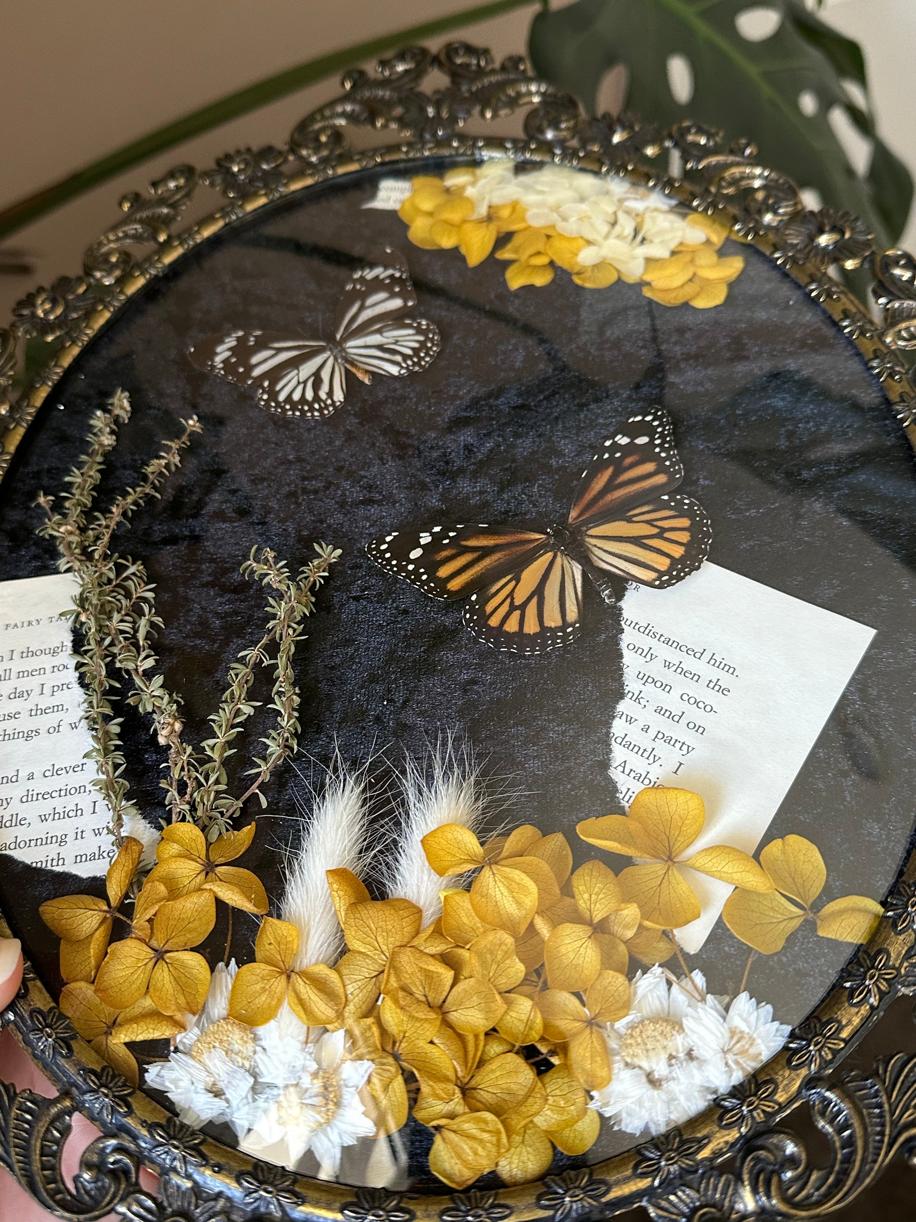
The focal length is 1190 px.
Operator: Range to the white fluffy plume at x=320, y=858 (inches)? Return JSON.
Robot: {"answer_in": 9.9}
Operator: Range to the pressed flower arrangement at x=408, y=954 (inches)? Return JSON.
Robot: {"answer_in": 9.4}
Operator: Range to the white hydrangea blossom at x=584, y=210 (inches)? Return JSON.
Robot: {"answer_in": 12.7}
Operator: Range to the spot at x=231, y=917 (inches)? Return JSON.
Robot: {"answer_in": 9.8}
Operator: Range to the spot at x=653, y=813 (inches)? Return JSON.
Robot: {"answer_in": 9.8}
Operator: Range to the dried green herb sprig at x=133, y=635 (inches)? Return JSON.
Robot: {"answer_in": 10.9}
